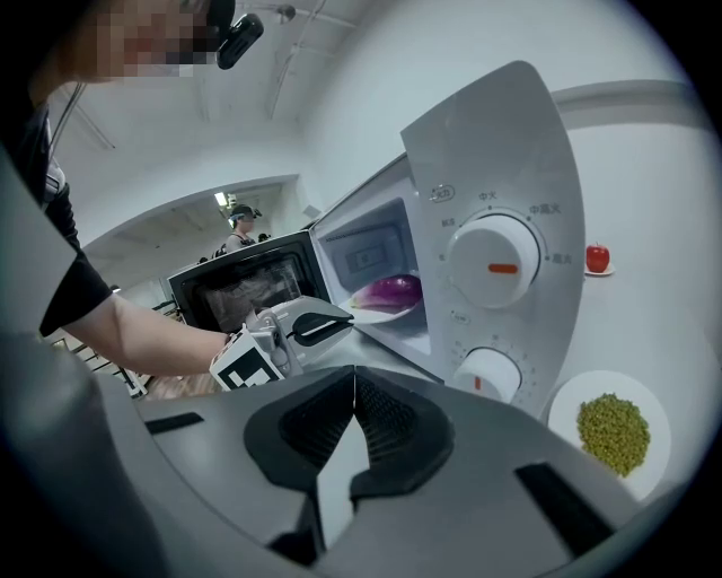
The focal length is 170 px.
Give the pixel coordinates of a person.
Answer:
[240, 230]

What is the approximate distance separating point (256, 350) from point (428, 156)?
23.1 centimetres

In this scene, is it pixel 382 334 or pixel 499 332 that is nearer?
pixel 499 332

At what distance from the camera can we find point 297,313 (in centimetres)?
22.7

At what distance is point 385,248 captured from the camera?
1.690ft

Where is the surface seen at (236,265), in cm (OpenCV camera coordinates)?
(-27.2, -4.4, 32.9)

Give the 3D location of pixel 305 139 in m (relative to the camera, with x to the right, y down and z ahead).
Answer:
(-0.817, -2.200, 2.043)

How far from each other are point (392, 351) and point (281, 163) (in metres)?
2.793

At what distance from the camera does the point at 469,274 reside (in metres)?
0.068

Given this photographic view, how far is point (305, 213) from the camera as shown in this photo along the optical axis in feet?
8.321

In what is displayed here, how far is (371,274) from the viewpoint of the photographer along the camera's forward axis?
50.1 cm

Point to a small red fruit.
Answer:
(596, 256)

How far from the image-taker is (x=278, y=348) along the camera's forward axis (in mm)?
198

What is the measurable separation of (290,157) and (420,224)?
2851 millimetres

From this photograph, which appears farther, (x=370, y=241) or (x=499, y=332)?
(x=370, y=241)

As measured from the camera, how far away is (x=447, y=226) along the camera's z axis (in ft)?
0.280

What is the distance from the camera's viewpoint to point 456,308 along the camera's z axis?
99mm

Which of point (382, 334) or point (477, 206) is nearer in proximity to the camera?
point (477, 206)

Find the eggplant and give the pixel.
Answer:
[390,294]

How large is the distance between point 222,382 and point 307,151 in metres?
2.972
